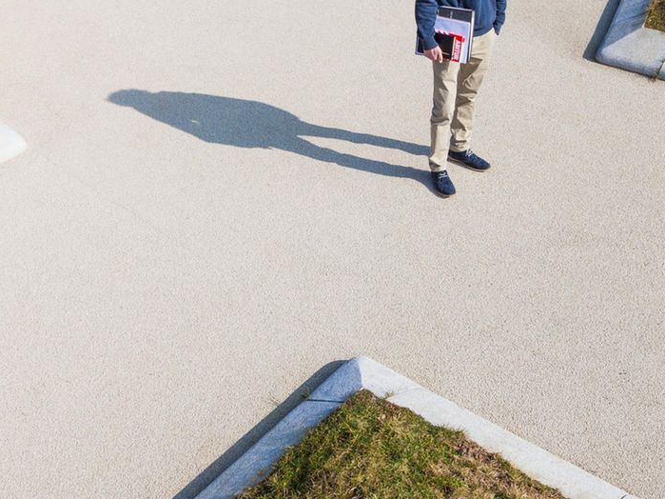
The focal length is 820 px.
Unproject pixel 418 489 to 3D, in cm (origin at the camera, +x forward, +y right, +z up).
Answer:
(400, 42, -115)

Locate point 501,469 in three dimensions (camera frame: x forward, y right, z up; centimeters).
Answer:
(418, 86, -111)

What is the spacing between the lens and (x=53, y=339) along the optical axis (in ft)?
17.5

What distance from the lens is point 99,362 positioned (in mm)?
5182

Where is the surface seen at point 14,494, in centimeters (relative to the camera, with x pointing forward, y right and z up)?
(454, -169, -130)

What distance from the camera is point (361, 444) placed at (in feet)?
14.0

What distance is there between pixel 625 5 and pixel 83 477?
21.5 feet

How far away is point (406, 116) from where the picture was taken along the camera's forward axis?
6.99 m

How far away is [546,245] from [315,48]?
3392 millimetres

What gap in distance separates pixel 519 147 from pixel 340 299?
85.6 inches

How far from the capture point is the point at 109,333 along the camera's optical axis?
17.6ft

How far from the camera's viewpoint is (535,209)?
5.96 m

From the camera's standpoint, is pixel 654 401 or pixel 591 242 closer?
pixel 654 401

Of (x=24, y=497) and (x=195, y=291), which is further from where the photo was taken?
(x=195, y=291)

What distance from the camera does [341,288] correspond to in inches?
218

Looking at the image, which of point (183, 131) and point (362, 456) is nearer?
point (362, 456)

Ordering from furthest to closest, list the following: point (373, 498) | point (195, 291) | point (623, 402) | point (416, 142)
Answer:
point (416, 142)
point (195, 291)
point (623, 402)
point (373, 498)

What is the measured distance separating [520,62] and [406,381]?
3.95m

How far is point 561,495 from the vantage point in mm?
4088

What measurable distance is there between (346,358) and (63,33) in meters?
5.13

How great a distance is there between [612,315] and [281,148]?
3.02m

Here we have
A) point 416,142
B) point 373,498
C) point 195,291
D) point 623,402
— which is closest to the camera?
point 373,498

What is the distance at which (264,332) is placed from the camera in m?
5.26
